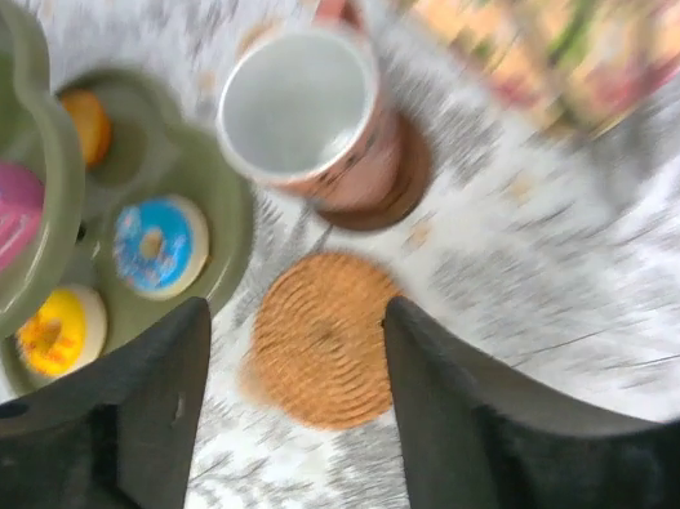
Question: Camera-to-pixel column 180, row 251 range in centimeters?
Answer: Roughly 35.8 cm from the viewpoint.

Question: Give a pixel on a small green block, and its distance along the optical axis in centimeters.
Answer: I can't find the small green block in this picture.

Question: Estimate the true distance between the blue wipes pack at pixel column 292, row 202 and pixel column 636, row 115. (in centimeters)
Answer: I can't answer that: there isn't a blue wipes pack in the photo.

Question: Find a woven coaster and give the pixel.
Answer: column 321, row 338

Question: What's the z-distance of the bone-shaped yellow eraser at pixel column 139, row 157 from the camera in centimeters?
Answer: I don't see any bone-shaped yellow eraser in this image.

